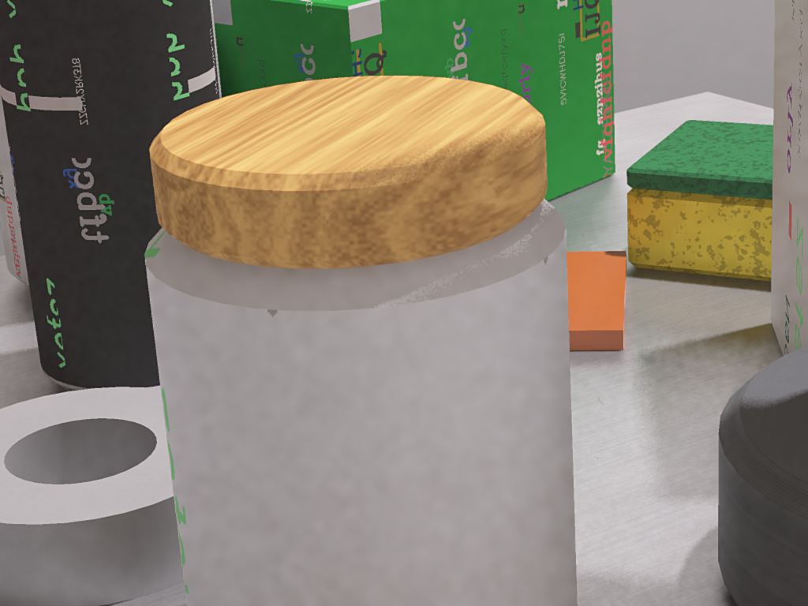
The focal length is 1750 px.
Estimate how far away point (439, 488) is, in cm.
27.5
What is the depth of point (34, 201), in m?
0.424
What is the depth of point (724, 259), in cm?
49.3
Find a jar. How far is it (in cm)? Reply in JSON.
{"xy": [364, 347], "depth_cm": 26.5}
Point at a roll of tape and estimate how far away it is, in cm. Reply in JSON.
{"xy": [90, 520], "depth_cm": 33.9}
